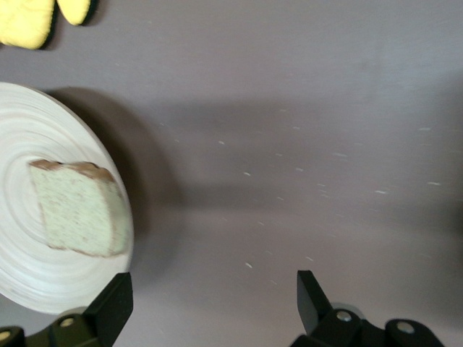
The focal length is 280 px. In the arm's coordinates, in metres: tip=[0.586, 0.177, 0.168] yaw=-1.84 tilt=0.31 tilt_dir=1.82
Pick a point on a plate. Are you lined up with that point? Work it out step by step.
Plate: pixel (47, 280)
Going straight down, the gripper lands at: (261, 190)
Offset right in the image ≈ -0.323 m
Offset up in the image ≈ -0.164 m
Image right, in the arm's axes = (cos(yaw), sin(yaw)) = (cos(-1.84), sin(-1.84)) = (-0.266, -0.964)
Image up, in the arm's axes = (-sin(yaw), cos(yaw)) = (0.964, -0.266)
Move = offset right × image right + offset up × image up = -0.323 × (-0.266, -0.964) + (-0.164) × (0.964, -0.266) = (-0.072, 0.355) m
Target = tip + move = (0.586, 0.177) + (-0.072, 0.355) = (0.514, 0.532) m
Distance to move = √((-0.072)² + 0.355²) = 0.362 m
Lined up (within 0.02 m)? 0.362 ≥ 0.02, so no
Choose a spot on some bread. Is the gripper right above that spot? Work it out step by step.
Bread: pixel (85, 213)
Going straight down, the gripper lands at: (261, 190)
Offset right in the image ≈ -0.189 m
Offset up in the image ≈ -0.023 m
Image right, in the arm's axes = (cos(yaw), sin(yaw)) = (cos(-1.84), sin(-1.84)) = (-0.266, -0.964)
Image up, in the arm's axes = (-sin(yaw), cos(yaw)) = (0.964, -0.266)
Move = offset right × image right + offset up × image up = -0.189 × (-0.266, -0.964) + (-0.023) × (0.964, -0.266) = (0.028, 0.188) m
Target = tip + move = (0.586, 0.177) + (0.028, 0.188) = (0.614, 0.365) m
Distance to move = √(0.028² + 0.188²) = 0.190 m
Lined up (within 0.02 m)? 0.190 ≥ 0.02, so no
